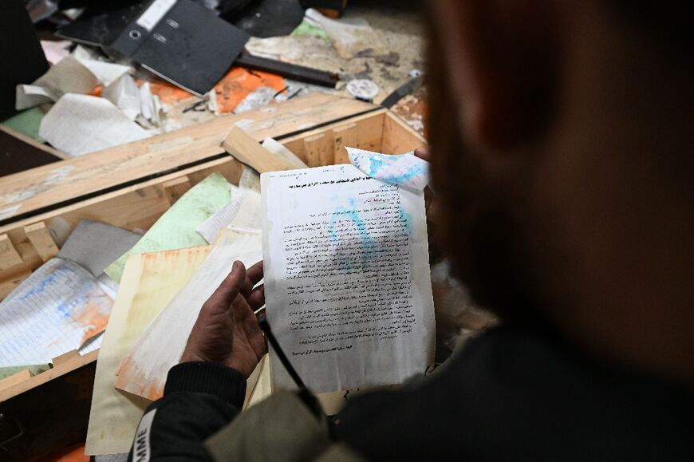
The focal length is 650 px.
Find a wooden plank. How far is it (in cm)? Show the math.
Location: (254, 152)
Endpoints: (224, 138), (292, 169)
Apparent size = √((292 - 224)² + (169 - 138)²) = 75 px
Physical size ≈ 15.0 cm
Distance = focal length · physical size / apparent size = 650 · 15.0 / 75 = 130.0 cm
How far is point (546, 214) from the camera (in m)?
0.543
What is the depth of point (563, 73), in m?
0.516
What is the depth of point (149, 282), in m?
1.139
